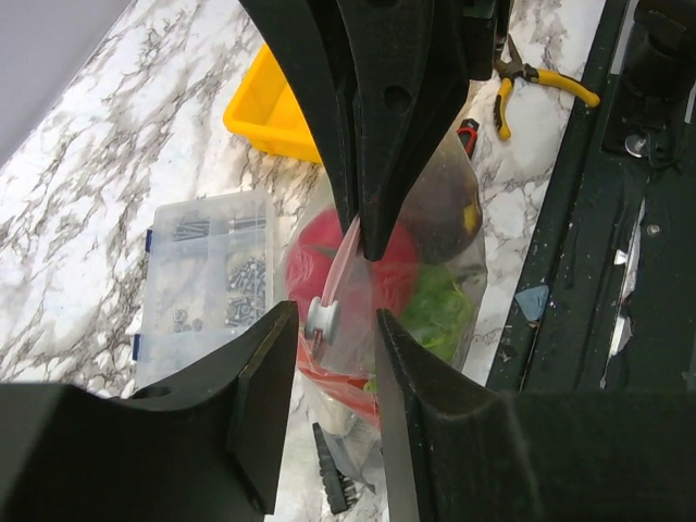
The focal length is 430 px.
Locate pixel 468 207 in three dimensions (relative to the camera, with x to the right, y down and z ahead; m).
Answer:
(0.076, -0.038, 0.275)

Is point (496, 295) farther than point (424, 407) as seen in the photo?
Yes

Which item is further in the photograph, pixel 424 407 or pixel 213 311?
pixel 213 311

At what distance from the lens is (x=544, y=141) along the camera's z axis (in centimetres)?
47.2

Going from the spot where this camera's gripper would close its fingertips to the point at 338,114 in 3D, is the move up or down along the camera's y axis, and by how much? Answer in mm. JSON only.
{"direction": "up", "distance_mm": 65}

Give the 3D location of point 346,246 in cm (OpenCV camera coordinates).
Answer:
(-0.2, -0.7, 15.9)

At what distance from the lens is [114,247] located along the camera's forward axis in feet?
1.71

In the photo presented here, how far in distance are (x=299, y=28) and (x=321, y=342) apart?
93mm

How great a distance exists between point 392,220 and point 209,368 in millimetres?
97

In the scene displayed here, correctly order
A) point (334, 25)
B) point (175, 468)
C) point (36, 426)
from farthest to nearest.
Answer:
point (334, 25) > point (175, 468) > point (36, 426)

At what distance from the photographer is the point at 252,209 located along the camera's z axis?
469 millimetres

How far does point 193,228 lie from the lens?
0.46 m

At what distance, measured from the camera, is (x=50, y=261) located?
0.53 m

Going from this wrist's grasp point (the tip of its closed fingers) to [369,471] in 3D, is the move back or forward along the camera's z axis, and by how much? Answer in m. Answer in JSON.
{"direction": "forward", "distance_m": 0.226}

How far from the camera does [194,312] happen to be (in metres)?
0.46

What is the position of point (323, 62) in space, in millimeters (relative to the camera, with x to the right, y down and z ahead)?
(-7, -55, 114)

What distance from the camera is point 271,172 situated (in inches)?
20.51

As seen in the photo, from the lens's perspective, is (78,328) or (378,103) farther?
(78,328)

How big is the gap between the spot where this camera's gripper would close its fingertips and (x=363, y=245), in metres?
0.04

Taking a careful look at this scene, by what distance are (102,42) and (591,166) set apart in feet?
2.42

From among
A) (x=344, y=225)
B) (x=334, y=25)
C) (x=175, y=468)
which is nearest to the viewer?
(x=175, y=468)

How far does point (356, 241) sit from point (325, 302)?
3.1 centimetres

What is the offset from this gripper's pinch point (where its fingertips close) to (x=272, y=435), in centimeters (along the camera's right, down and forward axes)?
(-1.4, 2.6, -3.7)

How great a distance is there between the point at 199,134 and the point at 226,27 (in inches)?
7.84

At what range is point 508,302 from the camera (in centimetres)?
41.3

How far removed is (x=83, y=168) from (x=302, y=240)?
49.7 cm

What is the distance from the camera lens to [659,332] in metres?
0.38
